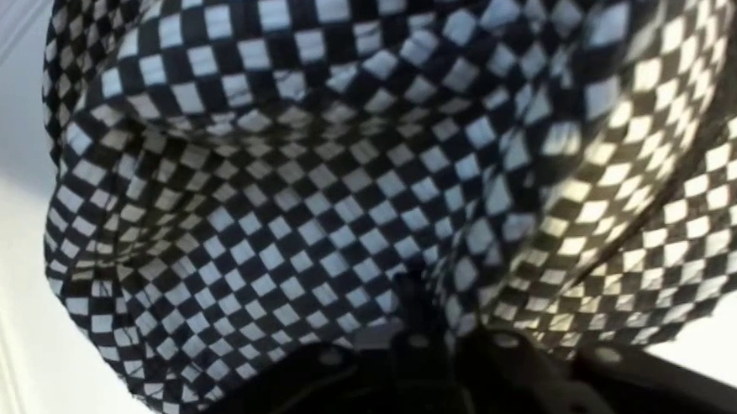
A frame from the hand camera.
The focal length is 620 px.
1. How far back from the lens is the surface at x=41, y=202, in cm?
I'd estimate 39.7 centimetres.
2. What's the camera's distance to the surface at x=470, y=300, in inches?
Somewhere near 5.4 inches.
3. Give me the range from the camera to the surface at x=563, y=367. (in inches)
Close to 4.8 inches.
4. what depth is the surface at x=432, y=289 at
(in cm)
15.8 centimetres.
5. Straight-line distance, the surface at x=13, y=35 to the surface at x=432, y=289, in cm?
They're about 43.7 centimetres apart.
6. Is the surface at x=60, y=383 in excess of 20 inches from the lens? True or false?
False.
